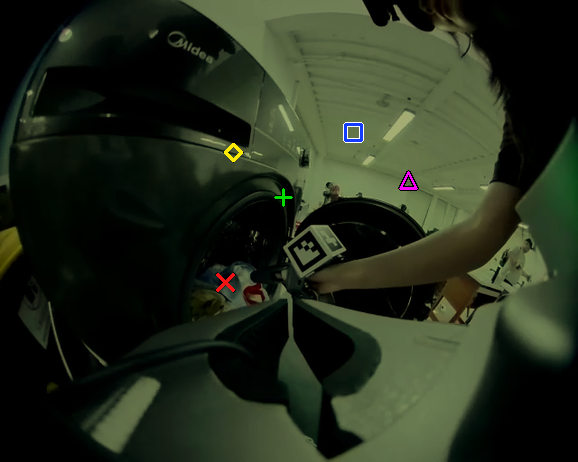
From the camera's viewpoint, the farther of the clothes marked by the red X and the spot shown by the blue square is the spot shown by the blue square.
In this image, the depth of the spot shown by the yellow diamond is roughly 0.13 meters.
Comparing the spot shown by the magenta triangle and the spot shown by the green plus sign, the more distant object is the spot shown by the magenta triangle.
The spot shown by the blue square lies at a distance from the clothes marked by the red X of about 4.30 meters.
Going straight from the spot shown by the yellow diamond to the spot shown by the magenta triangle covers 7.09 meters.
